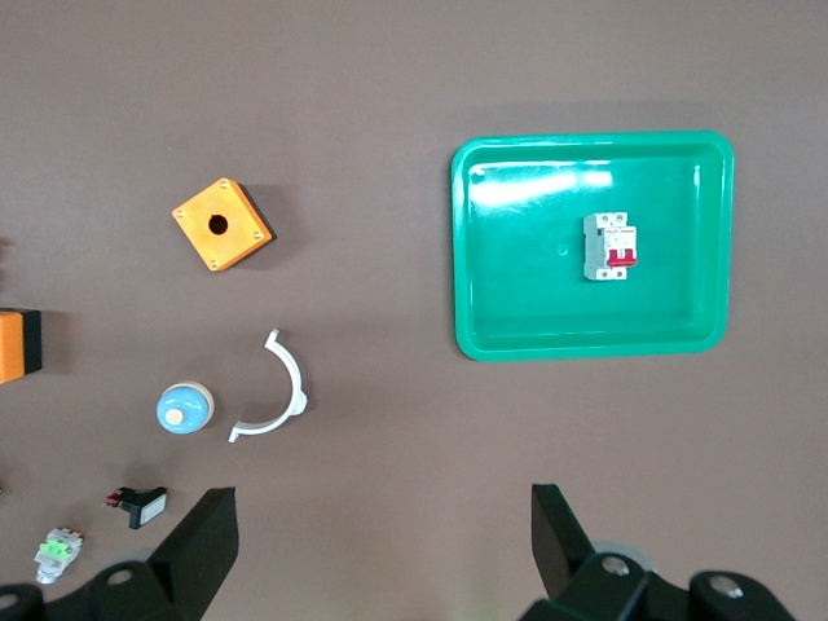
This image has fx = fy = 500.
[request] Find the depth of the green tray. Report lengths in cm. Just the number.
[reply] 60.7
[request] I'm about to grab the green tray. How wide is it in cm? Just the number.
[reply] 33.1
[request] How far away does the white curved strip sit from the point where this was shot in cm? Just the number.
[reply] 61.9
